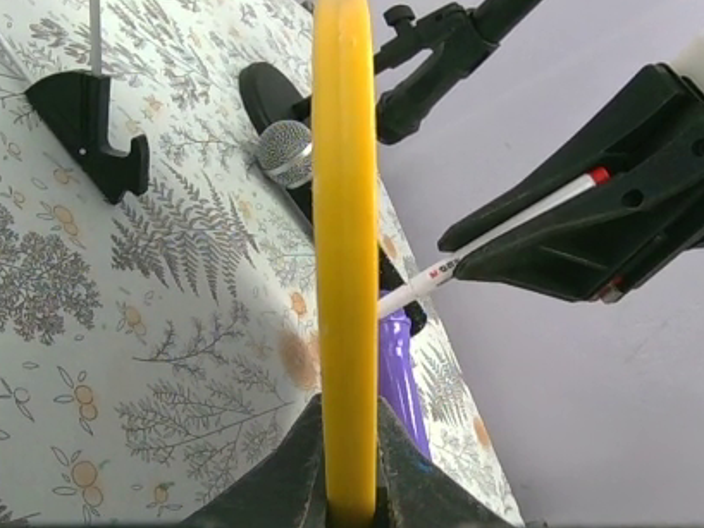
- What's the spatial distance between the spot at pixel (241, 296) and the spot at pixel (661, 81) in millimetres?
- 275 millimetres.
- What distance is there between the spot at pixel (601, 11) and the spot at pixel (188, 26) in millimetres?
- 503 millimetres.
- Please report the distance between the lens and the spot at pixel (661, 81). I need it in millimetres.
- 299 millimetres.
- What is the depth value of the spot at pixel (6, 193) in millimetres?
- 312 millimetres.
